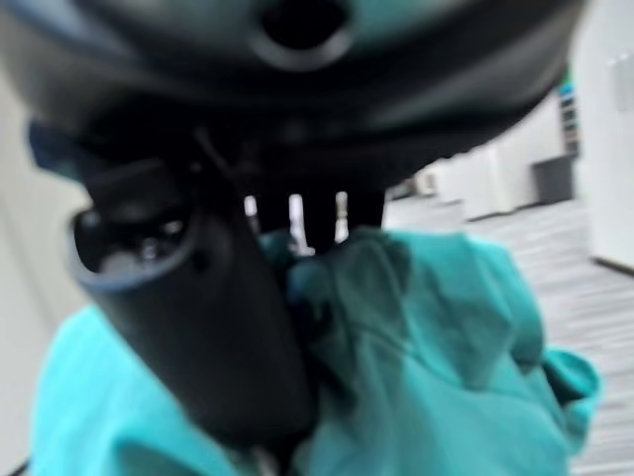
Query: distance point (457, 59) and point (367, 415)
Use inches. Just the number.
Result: 2.7
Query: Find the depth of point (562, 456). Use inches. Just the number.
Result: 2.9
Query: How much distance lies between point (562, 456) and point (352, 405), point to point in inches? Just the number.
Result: 2.2
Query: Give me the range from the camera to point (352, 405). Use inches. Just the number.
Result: 2.5
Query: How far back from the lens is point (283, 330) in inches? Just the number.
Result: 2.4
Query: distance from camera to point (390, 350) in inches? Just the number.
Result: 2.8
